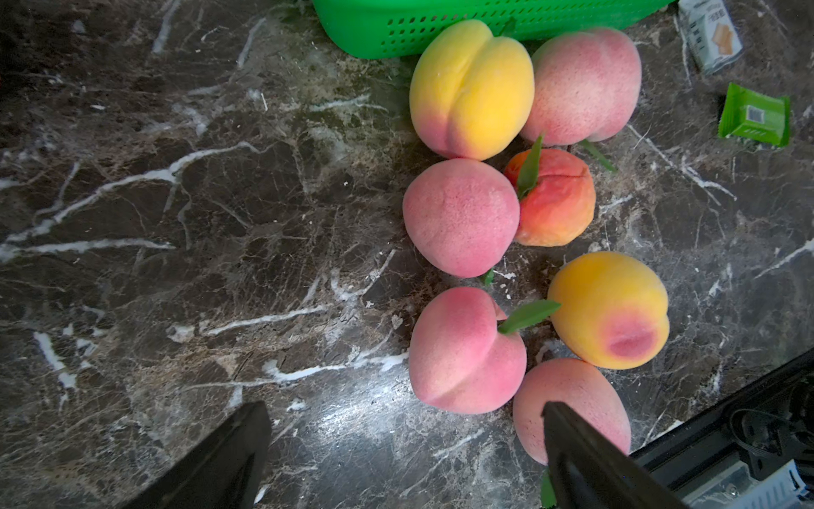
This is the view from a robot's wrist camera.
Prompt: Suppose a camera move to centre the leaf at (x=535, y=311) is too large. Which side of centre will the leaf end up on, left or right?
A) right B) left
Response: B)

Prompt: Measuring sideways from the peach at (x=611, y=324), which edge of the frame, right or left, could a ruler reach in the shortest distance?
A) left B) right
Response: B)

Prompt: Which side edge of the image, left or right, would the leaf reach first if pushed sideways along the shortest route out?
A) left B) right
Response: B)

